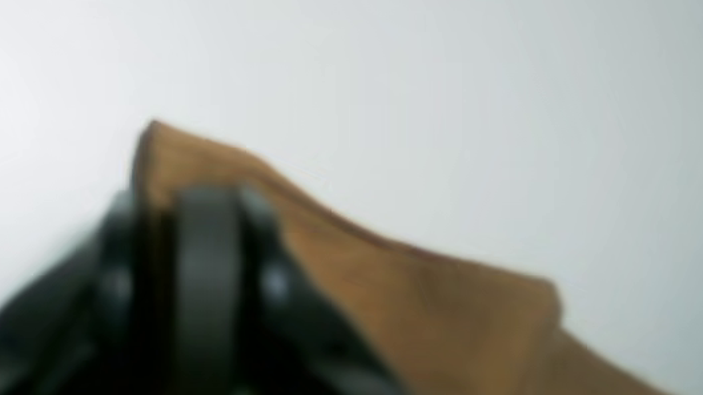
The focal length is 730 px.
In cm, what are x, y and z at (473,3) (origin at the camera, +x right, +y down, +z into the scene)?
(2.3, -3.9, 16.7)

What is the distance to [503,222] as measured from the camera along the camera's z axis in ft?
0.546

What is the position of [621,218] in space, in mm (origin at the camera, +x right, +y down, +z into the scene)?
(60, 6, 187)

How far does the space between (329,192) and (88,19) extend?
54 millimetres

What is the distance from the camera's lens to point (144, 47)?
4.84 inches

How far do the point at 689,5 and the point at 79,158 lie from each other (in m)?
0.161

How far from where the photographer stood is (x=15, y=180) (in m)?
0.107

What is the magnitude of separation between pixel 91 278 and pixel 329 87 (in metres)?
0.067

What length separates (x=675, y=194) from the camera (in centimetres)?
19.9

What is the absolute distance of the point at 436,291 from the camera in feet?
0.515

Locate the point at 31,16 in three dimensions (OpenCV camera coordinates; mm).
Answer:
(-51, -29, 112)

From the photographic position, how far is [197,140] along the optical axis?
0.127 m

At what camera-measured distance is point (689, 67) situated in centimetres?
20.7

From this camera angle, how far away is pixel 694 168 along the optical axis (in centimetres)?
20.4

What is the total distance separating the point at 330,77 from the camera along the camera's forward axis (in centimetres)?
14.4
